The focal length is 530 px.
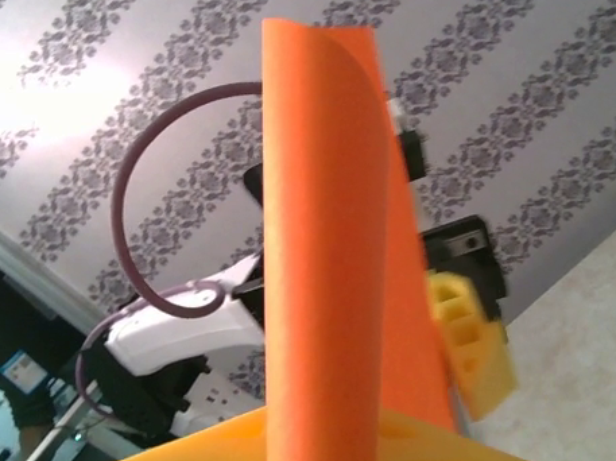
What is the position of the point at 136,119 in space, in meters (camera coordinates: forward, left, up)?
(0.764, 0.245, 0.160)

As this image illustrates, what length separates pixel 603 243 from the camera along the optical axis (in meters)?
0.74

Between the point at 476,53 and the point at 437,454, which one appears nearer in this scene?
the point at 437,454

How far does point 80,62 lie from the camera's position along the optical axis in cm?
74.4

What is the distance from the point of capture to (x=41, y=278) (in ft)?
2.73

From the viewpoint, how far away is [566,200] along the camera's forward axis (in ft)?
2.55

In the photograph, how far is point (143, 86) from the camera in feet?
2.46

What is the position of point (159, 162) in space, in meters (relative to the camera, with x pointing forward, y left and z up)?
(0.785, 0.218, 0.100)

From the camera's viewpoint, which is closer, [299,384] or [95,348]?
[299,384]

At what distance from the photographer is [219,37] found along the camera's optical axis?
2.386 feet

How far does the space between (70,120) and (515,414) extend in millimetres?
721

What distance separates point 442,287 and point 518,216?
2.028 ft

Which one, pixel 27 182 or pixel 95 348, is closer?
pixel 95 348

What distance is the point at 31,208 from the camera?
0.82m

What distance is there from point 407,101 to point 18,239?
0.63 meters

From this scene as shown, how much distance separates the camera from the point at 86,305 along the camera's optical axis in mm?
852

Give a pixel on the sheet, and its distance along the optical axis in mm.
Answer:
(325, 277), 56 mm

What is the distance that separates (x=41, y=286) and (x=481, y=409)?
79.8cm
